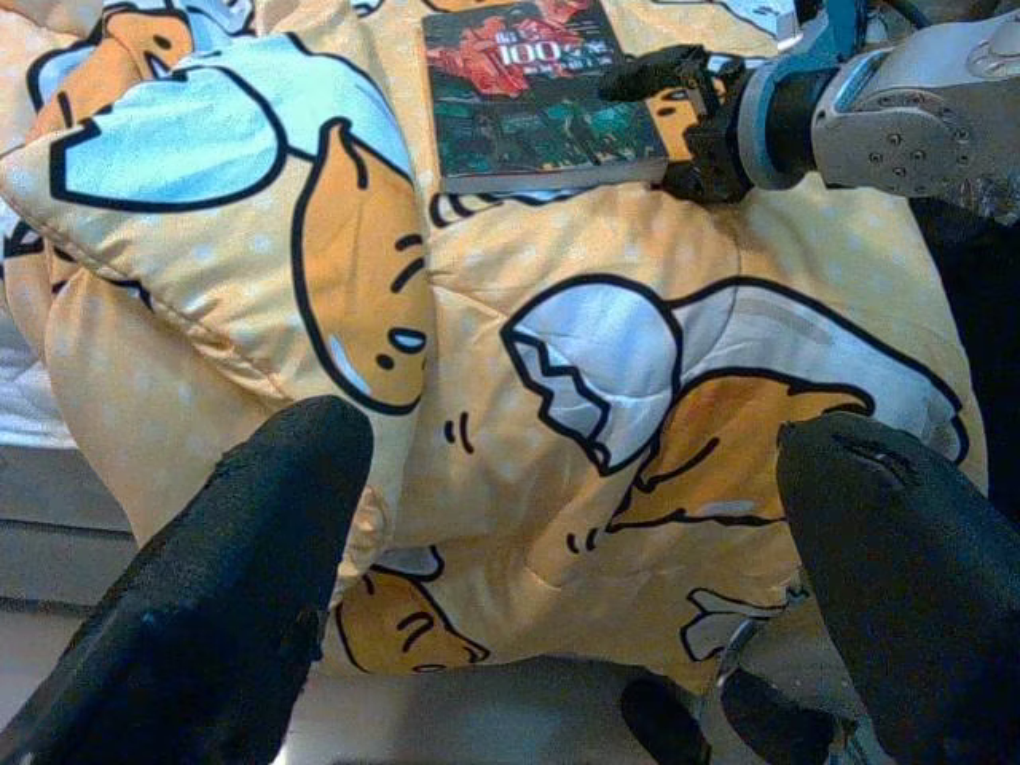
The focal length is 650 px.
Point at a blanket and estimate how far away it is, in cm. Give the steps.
Position in the image: (579, 365)
Endpoints: (32, 345), (960, 345)
Size in pixels = 960 - 32 = 928 px
Real size ≈ 56.1 cm
Depth = focal length × real size / size in pixels = 650 × 56.1 / 928 = 39.3 cm
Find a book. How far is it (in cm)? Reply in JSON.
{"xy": [521, 123], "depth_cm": 43.0}
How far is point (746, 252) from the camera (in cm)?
38.8
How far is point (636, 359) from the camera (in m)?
0.376
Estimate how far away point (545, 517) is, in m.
0.441
